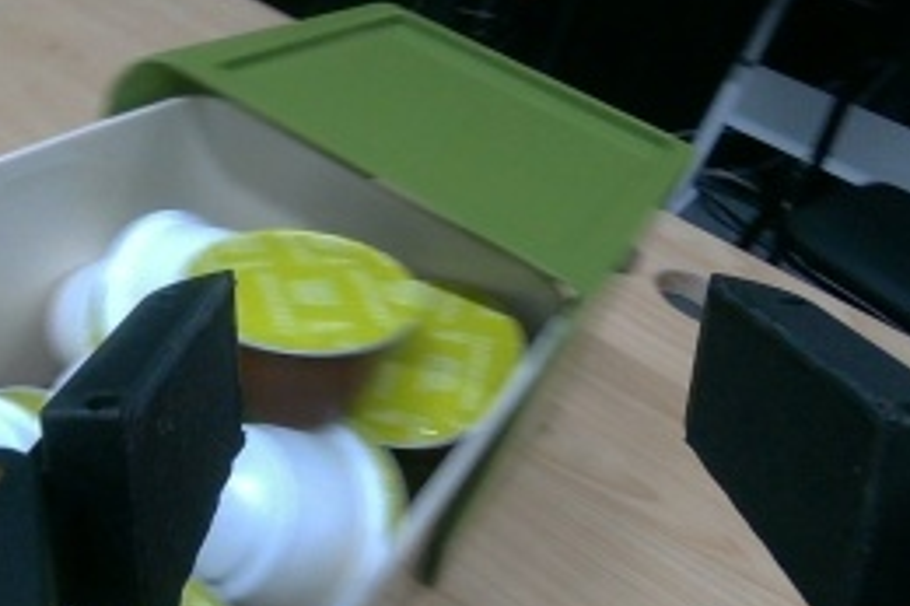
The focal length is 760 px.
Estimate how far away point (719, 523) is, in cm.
30.5
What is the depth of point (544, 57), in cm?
169.1
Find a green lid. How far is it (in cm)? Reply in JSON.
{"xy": [533, 166], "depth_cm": 22.6}
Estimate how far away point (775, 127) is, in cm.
170.9
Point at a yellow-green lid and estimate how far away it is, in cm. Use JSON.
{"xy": [327, 292], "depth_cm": 16.9}
